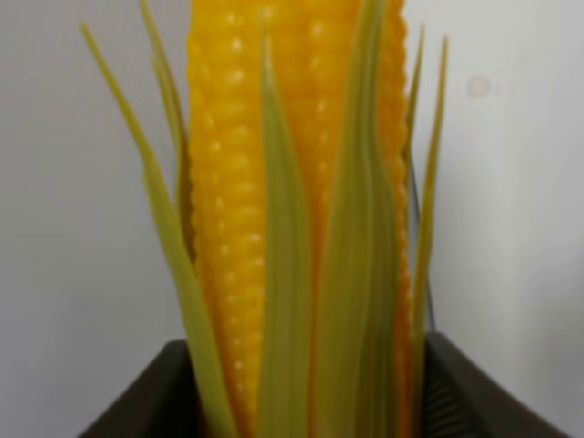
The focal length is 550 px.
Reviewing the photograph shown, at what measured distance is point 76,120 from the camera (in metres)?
0.244

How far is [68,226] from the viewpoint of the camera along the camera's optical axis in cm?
24.5

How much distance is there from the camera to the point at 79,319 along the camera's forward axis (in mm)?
248

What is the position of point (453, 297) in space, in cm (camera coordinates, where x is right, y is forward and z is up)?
(7.6, 26.1, -3.8)

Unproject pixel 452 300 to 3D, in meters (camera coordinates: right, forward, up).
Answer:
(0.076, 0.262, -0.040)

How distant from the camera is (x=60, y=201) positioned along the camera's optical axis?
0.244 meters

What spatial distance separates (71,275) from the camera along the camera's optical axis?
246mm

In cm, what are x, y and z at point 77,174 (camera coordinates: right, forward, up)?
(-9.4, 24.5, 1.8)

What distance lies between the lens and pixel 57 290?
245 millimetres

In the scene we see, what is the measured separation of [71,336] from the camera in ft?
0.815

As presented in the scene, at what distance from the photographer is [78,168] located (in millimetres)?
245

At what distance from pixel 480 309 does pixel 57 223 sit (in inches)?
7.63

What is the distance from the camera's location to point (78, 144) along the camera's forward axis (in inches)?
9.63
